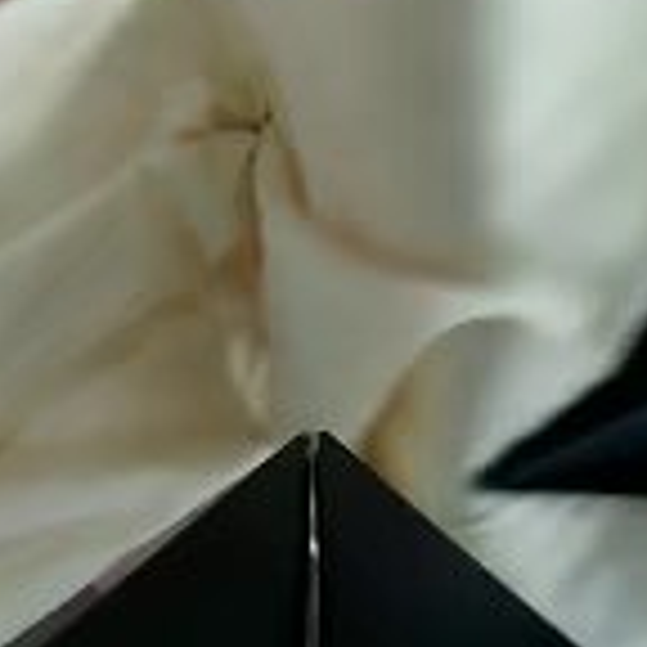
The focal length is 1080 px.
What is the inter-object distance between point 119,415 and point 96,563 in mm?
55

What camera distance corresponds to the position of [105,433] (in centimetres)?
40.1

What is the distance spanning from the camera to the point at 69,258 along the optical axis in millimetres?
390

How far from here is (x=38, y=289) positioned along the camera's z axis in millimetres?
382

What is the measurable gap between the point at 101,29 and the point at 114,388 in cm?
13.3

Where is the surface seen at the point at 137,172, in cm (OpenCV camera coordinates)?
(-7.1, -5.7, 40.7)

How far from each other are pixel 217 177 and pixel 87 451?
4.73 inches

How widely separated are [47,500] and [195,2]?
199 mm

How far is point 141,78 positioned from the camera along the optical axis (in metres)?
0.405

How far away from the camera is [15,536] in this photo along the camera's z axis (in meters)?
0.377

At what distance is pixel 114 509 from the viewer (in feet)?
1.325

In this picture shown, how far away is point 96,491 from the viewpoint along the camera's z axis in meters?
0.398

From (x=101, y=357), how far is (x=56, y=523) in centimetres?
6.2

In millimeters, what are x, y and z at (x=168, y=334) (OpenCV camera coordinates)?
(-60, 4, 419)

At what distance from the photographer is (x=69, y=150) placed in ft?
1.266

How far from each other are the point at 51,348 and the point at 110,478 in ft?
0.179

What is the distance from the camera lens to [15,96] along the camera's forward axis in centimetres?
37.1

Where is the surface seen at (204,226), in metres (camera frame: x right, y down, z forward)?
(-0.047, -0.038, 0.428)
